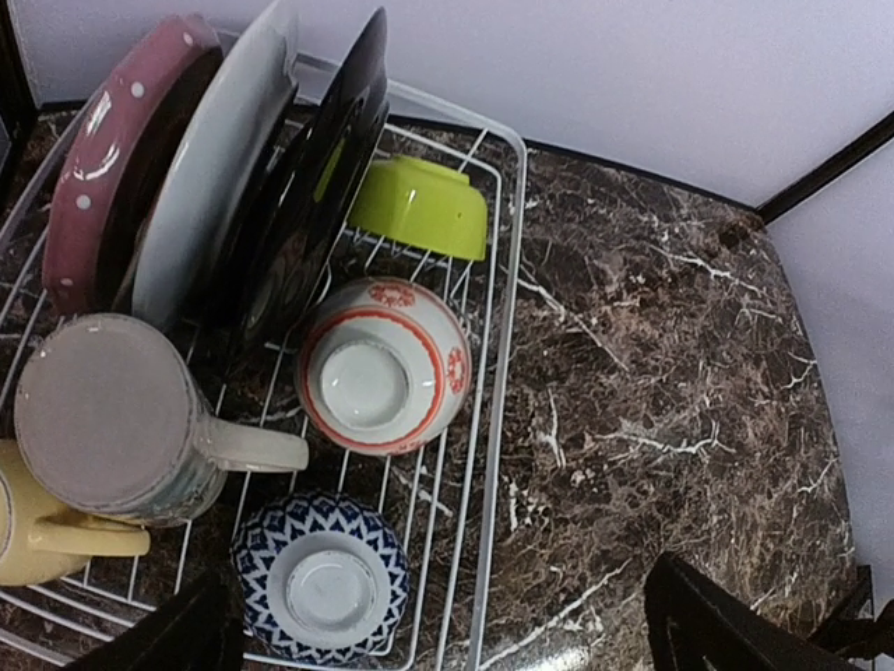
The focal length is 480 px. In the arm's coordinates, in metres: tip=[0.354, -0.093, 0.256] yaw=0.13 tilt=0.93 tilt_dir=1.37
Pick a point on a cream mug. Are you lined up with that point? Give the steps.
Cream mug: at (122, 439)
Where the gripper would land, going straight down: (324, 564)
Offset right in the image ≈ -0.091 m
Offset up in the image ≈ 0.038 m
Image right, in the arm's axes = (cos(yaw), sin(yaw)) = (cos(0.13), sin(0.13)) = (0.992, 0.130)
Image up, in the arm's axes = (-sin(yaw), cos(yaw)) = (-0.130, 0.992)
Move = offset right × image right + offset up × image up = -0.091 × (0.992, 0.130) + 0.038 × (-0.130, 0.992) = (-0.095, 0.026) m
Target = tip + move = (0.354, -0.093) + (-0.095, 0.026) = (0.259, -0.067) m
Distance to move = √((-0.095)² + 0.026²) = 0.098 m
Lined up (within 0.02 m)? 0.098 ≥ 0.02, so no
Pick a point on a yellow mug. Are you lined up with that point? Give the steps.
Yellow mug: at (48, 538)
Where the gripper would land, going straight down: (324, 564)
Offset right in the image ≈ -0.136 m
Offset up in the image ≈ -0.005 m (measured in the arm's xy plane; from this camera angle, the point appears above the landing spot)
Image right, in the arm's axes = (cos(yaw), sin(yaw)) = (cos(0.13), sin(0.13)) = (0.992, 0.130)
Image up, in the arm's axes = (-sin(yaw), cos(yaw)) = (-0.130, 0.992)
Move = offset right × image right + offset up × image up = -0.136 × (0.992, 0.130) + (-0.005) × (-0.130, 0.992) = (-0.134, -0.023) m
Target = tip + move = (0.354, -0.093) + (-0.134, -0.023) = (0.220, -0.116) m
Distance to move = √((-0.134)² + (-0.023)²) = 0.136 m
Lined up (within 0.02 m)? 0.136 ≥ 0.02, so no
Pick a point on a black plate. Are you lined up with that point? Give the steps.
Black plate: at (305, 201)
Where the gripper would land, going straight down: (324, 564)
Offset right in the image ≈ -0.038 m
Offset up in the image ≈ 0.121 m
Image right, in the arm's axes = (cos(yaw), sin(yaw)) = (cos(0.13), sin(0.13)) = (0.992, 0.130)
Image up, in the arm's axes = (-sin(yaw), cos(yaw)) = (-0.130, 0.992)
Move = offset right × image right + offset up × image up = -0.038 × (0.992, 0.130) + 0.121 × (-0.130, 0.992) = (-0.053, 0.115) m
Target = tip + move = (0.354, -0.093) + (-0.053, 0.115) = (0.301, 0.022) m
Distance to move = √((-0.053)² + 0.115²) = 0.127 m
Lined up (within 0.02 m)? 0.127 ≥ 0.02, so no
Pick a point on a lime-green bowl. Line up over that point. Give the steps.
Lime-green bowl: at (414, 201)
Where the gripper would land, going straight down: (324, 564)
Offset right in the image ≈ 0.030 m
Offset up in the image ≈ 0.205 m
Image right, in the arm's axes = (cos(yaw), sin(yaw)) = (cos(0.13), sin(0.13)) = (0.992, 0.130)
Image up, in the arm's axes = (-sin(yaw), cos(yaw)) = (-0.130, 0.992)
Move = offset right × image right + offset up × image up = 0.030 × (0.992, 0.130) + 0.205 × (-0.130, 0.992) = (0.003, 0.207) m
Target = tip + move = (0.354, -0.093) + (0.003, 0.207) = (0.357, 0.114) m
Distance to move = √(0.003² + 0.207²) = 0.207 m
Lined up to begin with (within 0.02 m)? 0.207 ≥ 0.02, so no
